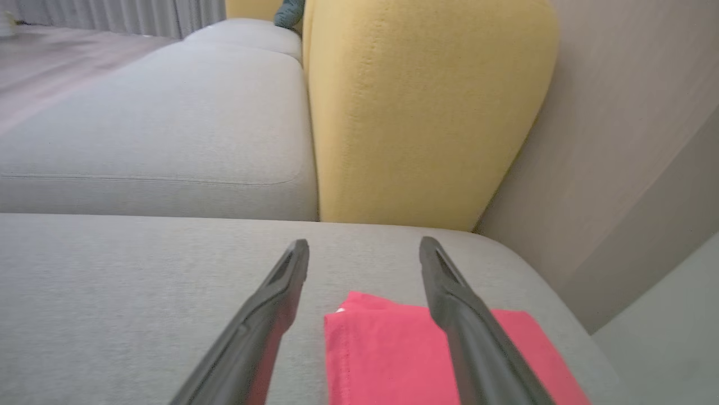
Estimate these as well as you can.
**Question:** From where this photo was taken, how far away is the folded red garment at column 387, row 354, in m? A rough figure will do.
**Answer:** 0.21 m.

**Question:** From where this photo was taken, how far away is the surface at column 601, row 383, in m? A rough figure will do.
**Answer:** 0.25 m.

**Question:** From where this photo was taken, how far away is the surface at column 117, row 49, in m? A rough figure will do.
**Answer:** 2.18 m.

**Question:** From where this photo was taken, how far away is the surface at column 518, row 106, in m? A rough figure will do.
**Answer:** 0.39 m.

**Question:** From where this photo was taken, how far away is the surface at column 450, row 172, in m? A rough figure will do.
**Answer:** 0.45 m.

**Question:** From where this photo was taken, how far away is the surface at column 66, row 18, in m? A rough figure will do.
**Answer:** 2.54 m.

